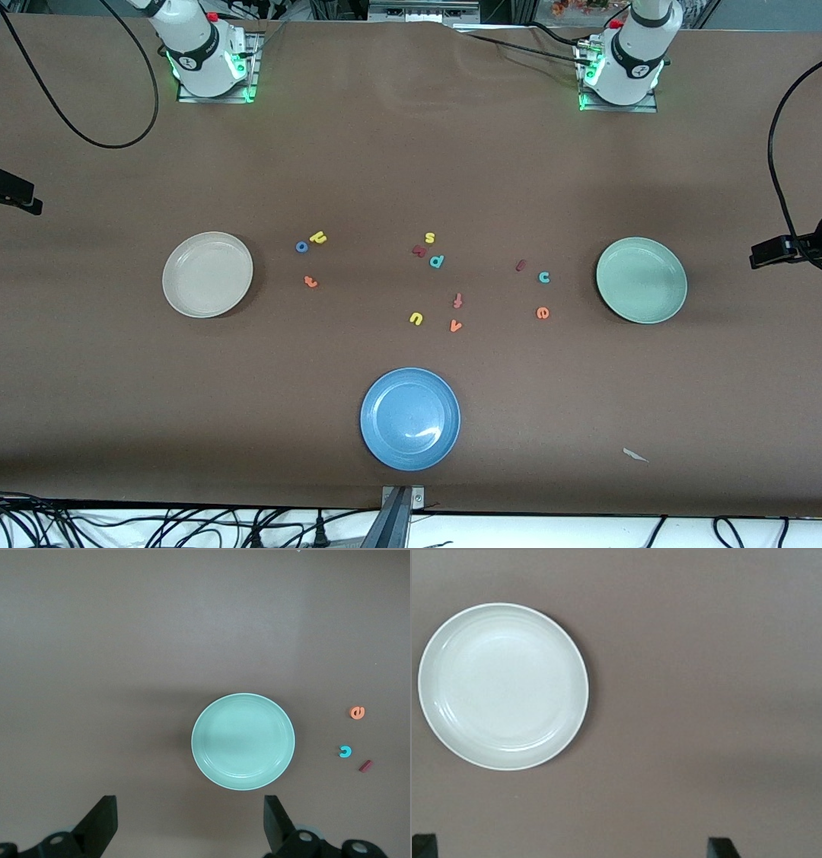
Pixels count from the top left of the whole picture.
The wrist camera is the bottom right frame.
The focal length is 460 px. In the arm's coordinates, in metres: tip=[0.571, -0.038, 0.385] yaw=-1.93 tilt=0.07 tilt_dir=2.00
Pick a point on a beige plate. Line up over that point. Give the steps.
Beige plate: pixel (504, 687)
Going straight down, the gripper lands at: (611, 676)
Error right in the picture ≈ -0.128 m
Error up in the picture ≈ -0.014 m
Picture right, in the arm's axes = (cos(yaw), sin(yaw)) = (cos(-1.93), sin(-1.93)) = (-0.352, -0.936)
Picture up, in the arm's axes = (-sin(yaw), cos(yaw)) = (0.936, -0.352)
Move = error right × picture right + error up × picture up = -0.128 × (-0.352, -0.936) + (-0.014) × (0.936, -0.352) = (0.032, 0.125) m
New position = tip + move = (0.571, -0.038) + (0.032, 0.125) = (0.603, 0.087) m
Length of the move = √(0.032² + 0.125²) = 0.129 m
Lined up to begin with (within 0.02 m)? 0.129 ≥ 0.02, so no
